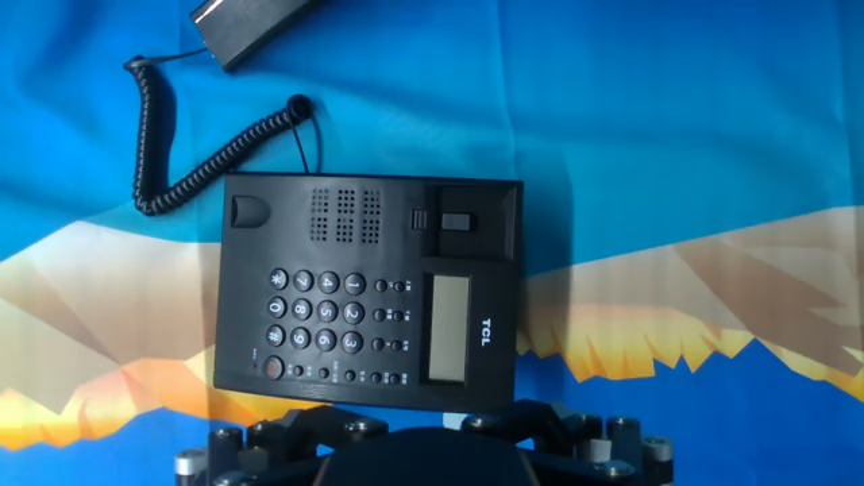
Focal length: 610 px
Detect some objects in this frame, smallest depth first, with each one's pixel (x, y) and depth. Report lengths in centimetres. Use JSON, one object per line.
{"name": "black desk telephone", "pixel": [392, 292], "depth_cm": 37.9}
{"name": "black coiled cord", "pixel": [149, 195], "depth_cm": 40.9}

